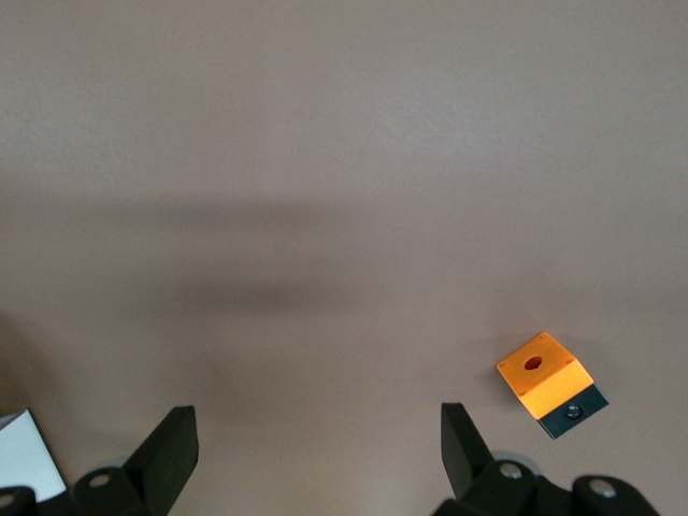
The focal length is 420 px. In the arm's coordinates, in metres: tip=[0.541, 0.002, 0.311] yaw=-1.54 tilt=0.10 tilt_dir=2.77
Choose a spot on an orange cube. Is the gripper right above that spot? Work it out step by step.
Orange cube: pixel (544, 376)
Going straight down, the gripper lands at: (345, 253)
Error right in the picture ≈ 0.207 m
Error up in the picture ≈ -0.117 m
Picture right, in the arm's axes = (cos(yaw), sin(yaw)) = (cos(-1.54), sin(-1.54)) = (0.031, -1.000)
Picture up, in the arm's axes = (-sin(yaw), cos(yaw)) = (1.000, 0.031)
Move = error right × picture right + error up × picture up = 0.207 × (0.031, -1.000) + (-0.117) × (1.000, 0.031) = (-0.111, -0.211) m
Target = tip + move = (0.541, 0.002) + (-0.111, -0.211) = (0.430, -0.209) m
Length of the move = √((-0.111)² + (-0.211)²) = 0.238 m
Lined up (within 0.02 m)? 0.238 ≥ 0.02, so no
